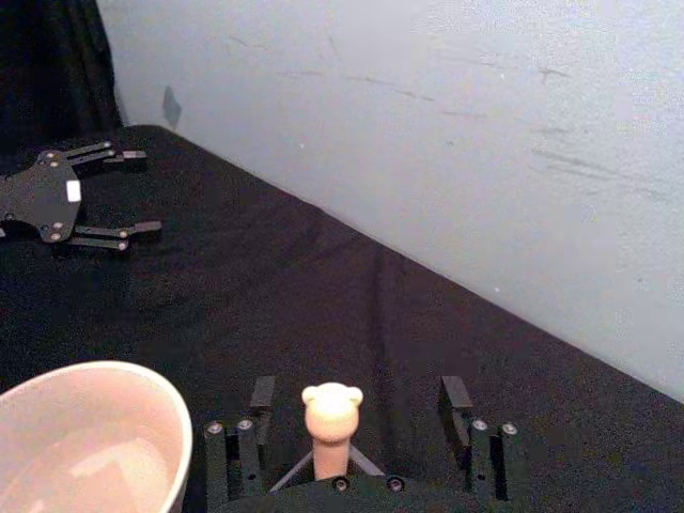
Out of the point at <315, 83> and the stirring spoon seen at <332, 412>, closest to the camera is the stirring spoon seen at <332, 412>.
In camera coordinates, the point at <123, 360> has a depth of 355 millimeters.
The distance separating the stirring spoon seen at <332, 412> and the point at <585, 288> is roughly 309 millimeters.
